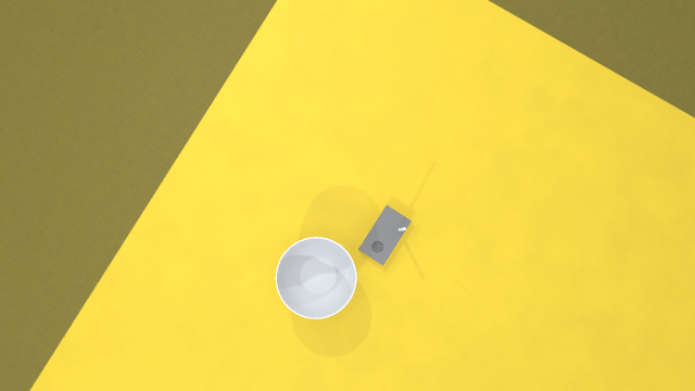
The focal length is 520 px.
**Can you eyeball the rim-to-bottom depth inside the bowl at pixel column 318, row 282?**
50 mm.

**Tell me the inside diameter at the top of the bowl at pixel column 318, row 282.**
101 mm.

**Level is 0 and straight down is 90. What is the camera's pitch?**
85°.

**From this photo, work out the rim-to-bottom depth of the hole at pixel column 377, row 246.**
6 mm.

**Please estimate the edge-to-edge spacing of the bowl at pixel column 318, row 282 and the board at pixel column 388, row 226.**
26 mm.

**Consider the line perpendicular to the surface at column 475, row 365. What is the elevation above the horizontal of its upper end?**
90°.

